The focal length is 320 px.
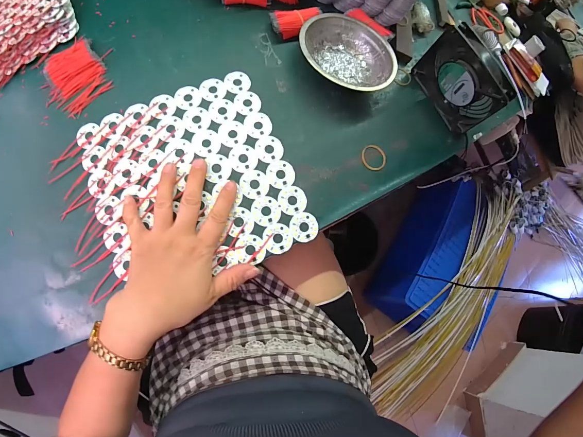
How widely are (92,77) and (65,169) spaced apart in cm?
12.1

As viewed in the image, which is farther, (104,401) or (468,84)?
(468,84)

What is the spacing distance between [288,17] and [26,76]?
1.202ft

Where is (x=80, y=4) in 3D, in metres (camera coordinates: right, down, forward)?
(-0.301, -0.319, 0.309)

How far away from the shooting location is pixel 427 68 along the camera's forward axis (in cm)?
40.3

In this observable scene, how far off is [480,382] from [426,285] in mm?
844

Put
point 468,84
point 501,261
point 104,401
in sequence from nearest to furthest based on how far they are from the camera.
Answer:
point 104,401, point 468,84, point 501,261

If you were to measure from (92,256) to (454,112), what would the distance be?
0.503 metres

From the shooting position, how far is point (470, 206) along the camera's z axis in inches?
39.67

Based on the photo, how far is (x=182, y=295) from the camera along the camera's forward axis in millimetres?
259

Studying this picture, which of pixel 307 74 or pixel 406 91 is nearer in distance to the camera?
pixel 307 74

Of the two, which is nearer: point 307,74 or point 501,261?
point 307,74

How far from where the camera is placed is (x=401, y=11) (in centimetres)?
37.2

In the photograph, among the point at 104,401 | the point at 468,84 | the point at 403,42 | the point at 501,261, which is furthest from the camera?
the point at 501,261

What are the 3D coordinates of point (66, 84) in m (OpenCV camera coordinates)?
(-0.266, -0.161, 0.286)

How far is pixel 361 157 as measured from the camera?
1.211ft

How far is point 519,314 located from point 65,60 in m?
2.124

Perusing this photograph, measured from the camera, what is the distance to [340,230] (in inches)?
45.34

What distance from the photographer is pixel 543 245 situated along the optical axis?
1.594 m

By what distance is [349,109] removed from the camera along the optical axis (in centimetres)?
38.0

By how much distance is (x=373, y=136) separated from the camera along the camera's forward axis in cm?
38.2

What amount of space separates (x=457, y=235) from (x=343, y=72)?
31.87 inches

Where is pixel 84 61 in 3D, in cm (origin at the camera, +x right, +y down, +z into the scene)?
(-24.6, -19.1, 28.7)
